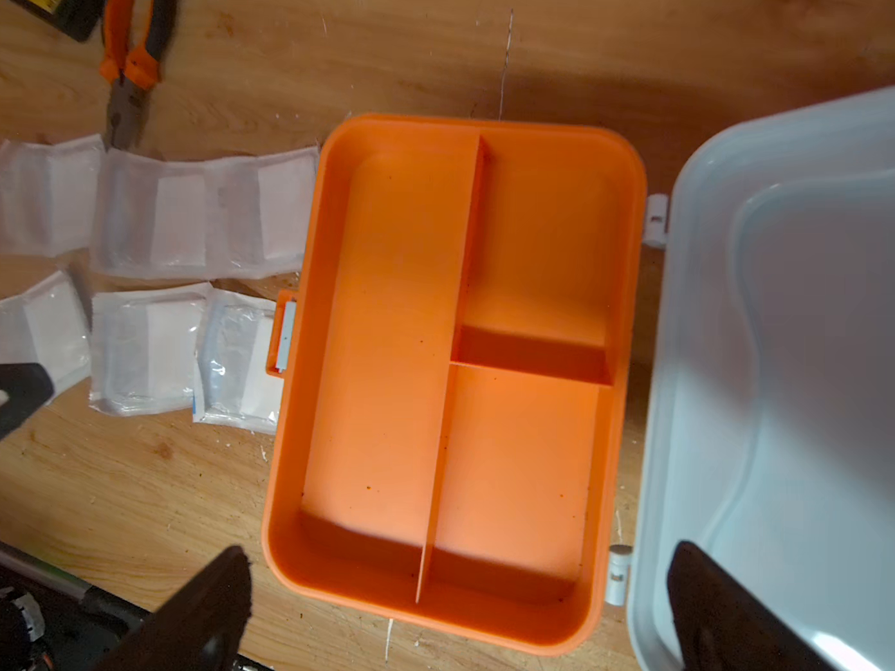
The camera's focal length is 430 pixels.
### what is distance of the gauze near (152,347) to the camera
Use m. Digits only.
0.361

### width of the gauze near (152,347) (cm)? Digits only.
8.9

